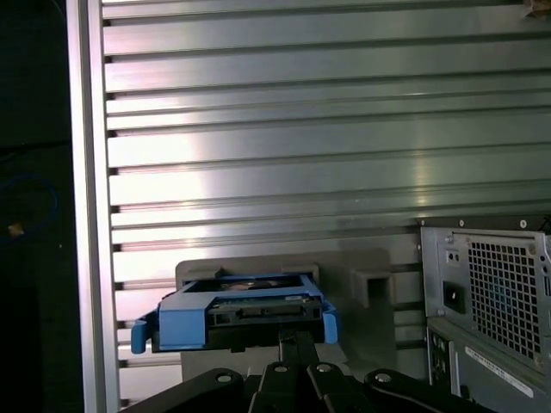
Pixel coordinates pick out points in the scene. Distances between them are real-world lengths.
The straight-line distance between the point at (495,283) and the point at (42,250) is 1327 mm.
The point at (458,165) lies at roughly 357 mm from the camera.
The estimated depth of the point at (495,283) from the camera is 254 mm.
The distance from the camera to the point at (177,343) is 190 mm.
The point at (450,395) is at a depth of 95 mm.
